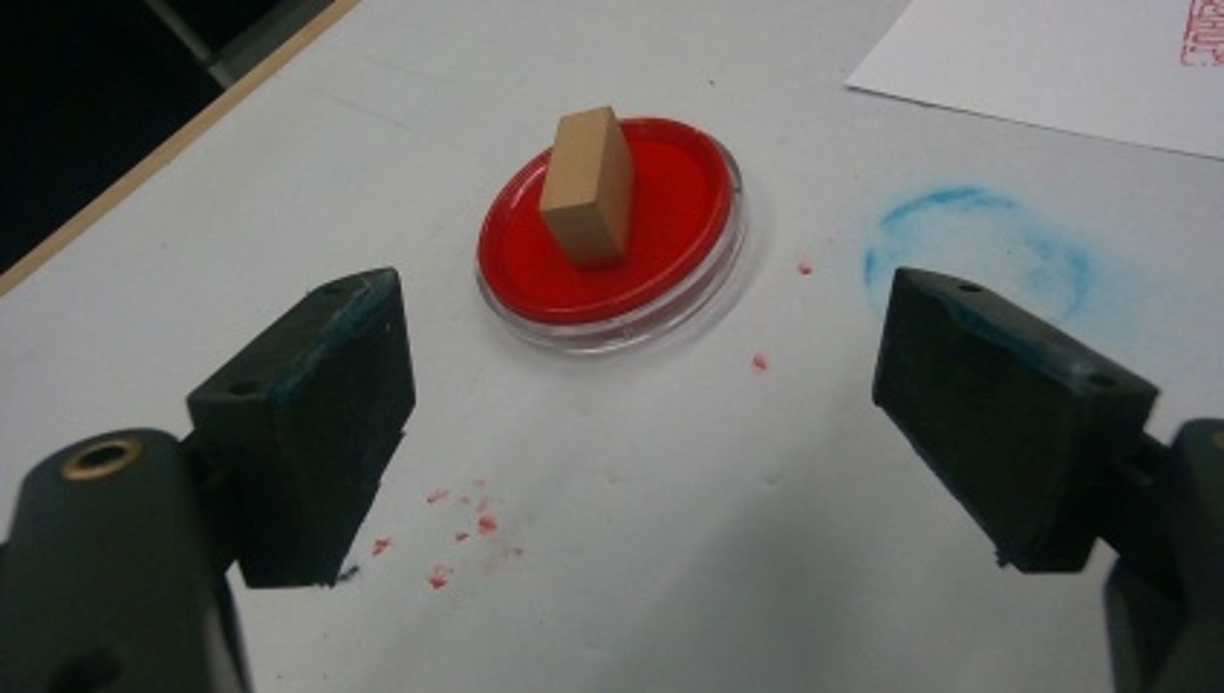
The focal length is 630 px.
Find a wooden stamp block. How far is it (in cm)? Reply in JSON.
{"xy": [587, 186], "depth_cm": 15.0}
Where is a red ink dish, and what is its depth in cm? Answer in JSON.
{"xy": [679, 252], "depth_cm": 15.9}
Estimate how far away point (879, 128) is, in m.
0.179
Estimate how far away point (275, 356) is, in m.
0.074
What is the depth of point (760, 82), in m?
0.209
